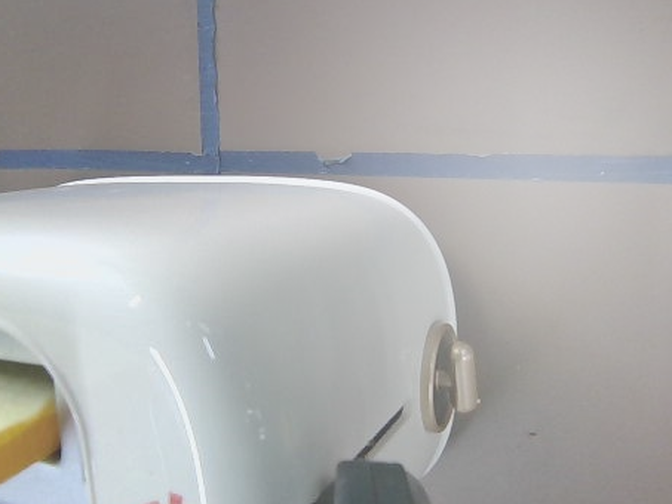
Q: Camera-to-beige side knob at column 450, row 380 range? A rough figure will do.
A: 0.24 m
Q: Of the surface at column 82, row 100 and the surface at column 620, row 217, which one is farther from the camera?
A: The surface at column 82, row 100
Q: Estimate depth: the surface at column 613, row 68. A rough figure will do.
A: 0.25 m
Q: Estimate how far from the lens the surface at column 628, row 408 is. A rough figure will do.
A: 0.27 m
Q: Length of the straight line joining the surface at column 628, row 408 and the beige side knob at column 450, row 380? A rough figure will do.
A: 0.08 m
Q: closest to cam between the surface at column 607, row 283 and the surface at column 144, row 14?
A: The surface at column 607, row 283
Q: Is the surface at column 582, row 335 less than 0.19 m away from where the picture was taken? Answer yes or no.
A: No
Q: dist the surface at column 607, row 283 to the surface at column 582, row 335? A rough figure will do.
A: 0.02 m
